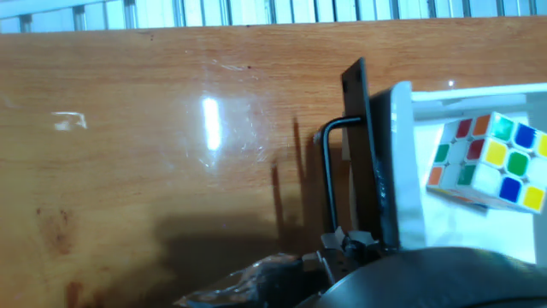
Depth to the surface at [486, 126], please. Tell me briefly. Looks like 10.2 inches.
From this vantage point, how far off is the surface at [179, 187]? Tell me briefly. 14.6 inches from the camera.
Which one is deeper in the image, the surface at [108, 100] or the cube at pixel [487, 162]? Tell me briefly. The surface at [108, 100] is farther.
